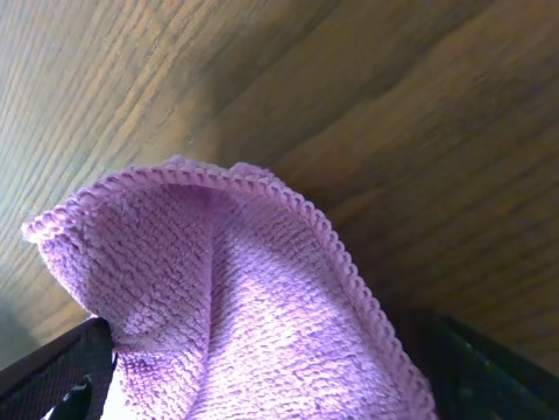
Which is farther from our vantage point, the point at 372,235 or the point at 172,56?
the point at 172,56

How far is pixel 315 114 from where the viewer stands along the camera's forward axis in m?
0.106

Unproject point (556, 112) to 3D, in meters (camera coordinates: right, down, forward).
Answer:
(0.055, -0.019, 0.077)

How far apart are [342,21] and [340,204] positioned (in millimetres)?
48

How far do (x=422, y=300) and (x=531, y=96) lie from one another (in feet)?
0.173

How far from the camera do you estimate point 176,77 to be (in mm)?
133

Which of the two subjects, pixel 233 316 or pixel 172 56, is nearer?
pixel 233 316

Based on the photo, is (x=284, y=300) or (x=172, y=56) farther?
(x=172, y=56)

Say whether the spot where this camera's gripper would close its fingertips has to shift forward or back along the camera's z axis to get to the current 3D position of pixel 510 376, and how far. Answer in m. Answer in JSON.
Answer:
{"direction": "back", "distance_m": 0.027}

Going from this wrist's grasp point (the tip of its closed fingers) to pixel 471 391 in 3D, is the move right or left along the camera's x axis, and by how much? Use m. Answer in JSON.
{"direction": "right", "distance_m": 0.041}

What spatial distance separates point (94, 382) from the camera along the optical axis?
8.5 cm

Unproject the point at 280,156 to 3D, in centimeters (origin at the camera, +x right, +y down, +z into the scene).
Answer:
(0.0, -1.6, 11.5)

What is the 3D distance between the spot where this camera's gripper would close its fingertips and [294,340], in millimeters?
12

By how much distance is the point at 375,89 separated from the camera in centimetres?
9.5

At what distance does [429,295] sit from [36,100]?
20.7cm

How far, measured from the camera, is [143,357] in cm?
10.2

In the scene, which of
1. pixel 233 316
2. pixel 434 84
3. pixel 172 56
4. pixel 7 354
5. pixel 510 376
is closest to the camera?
pixel 510 376

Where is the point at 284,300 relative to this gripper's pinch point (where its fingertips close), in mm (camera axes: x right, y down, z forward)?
(5, -10, 8)

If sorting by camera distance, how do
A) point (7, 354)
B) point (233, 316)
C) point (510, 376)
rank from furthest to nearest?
point (7, 354), point (233, 316), point (510, 376)

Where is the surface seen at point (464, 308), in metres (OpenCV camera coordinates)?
(0.045, 0.024, 0.093)

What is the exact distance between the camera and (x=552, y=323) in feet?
0.274

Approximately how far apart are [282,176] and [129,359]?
67mm

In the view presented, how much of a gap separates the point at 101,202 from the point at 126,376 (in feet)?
0.163

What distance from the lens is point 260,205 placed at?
0.328 ft

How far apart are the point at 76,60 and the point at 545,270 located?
0.189 meters

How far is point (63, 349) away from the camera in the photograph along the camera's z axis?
74 mm

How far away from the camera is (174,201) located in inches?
3.87
